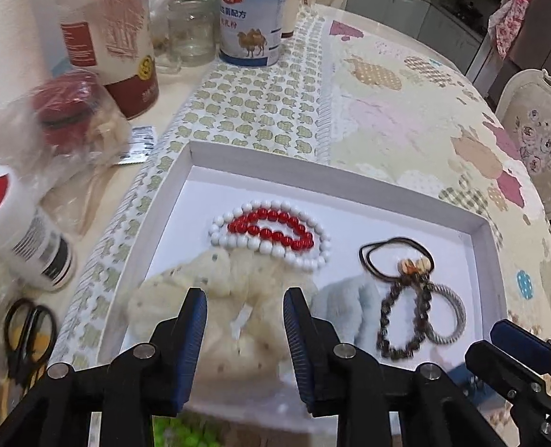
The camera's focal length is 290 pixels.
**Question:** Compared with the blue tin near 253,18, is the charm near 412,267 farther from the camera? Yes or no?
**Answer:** No

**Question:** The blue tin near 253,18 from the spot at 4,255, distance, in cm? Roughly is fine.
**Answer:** 40 cm

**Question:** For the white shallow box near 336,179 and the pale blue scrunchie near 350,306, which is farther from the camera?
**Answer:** The white shallow box

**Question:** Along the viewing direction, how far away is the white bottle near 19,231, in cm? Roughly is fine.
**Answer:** 13 cm

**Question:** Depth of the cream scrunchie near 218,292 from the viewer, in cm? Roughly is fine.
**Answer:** 19 cm

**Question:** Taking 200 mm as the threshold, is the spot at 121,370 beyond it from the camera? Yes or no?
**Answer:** No

